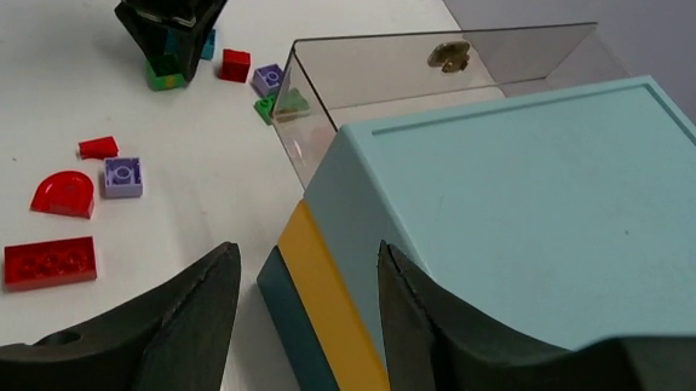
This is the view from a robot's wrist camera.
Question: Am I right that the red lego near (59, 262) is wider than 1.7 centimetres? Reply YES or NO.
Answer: YES

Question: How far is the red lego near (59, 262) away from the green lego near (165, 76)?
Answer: 23.0 centimetres

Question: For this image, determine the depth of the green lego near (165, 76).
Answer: 51.2 centimetres

